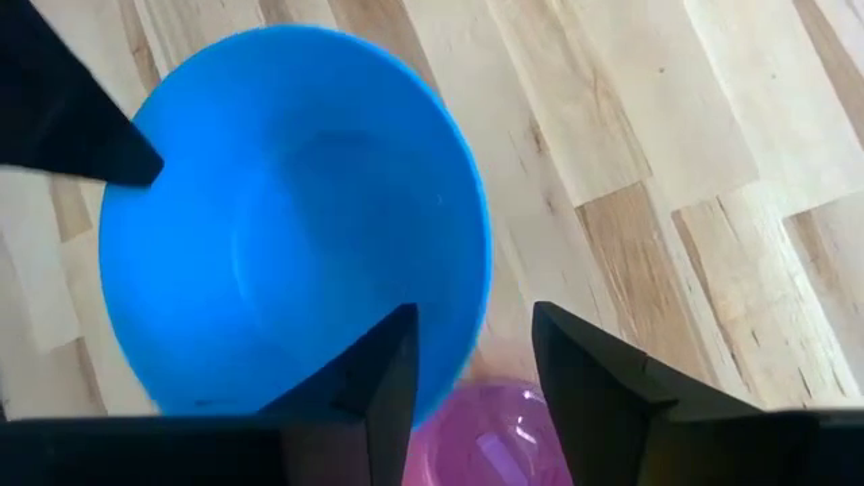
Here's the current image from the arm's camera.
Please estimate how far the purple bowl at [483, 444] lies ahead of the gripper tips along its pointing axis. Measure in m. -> Something like 0.100m.
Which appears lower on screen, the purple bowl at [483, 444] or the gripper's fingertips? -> In the picture, the purple bowl at [483, 444] appears lower than the gripper's fingertips.
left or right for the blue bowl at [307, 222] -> Hmm, left.
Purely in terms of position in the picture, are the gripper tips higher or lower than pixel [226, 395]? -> In the picture, the gripper tips appear higher than pixel [226, 395].
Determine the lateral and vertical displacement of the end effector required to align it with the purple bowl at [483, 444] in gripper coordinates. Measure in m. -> Go 0.013m to the right and 0.141m down.
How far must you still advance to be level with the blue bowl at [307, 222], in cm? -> I'd say 5.0cm.
